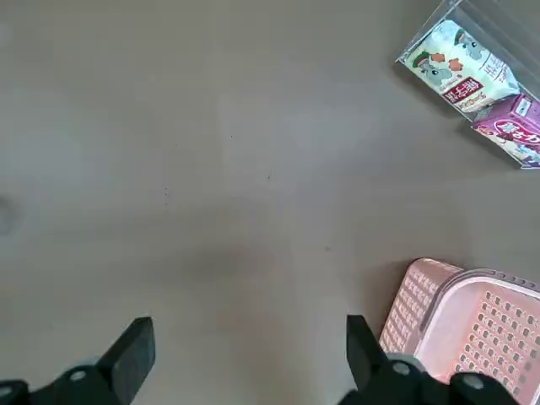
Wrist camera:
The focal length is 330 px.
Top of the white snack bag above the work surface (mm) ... 125
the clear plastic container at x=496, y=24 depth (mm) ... 473
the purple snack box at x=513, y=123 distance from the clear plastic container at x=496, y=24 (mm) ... 146
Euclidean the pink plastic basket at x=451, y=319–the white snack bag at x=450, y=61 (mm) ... 473
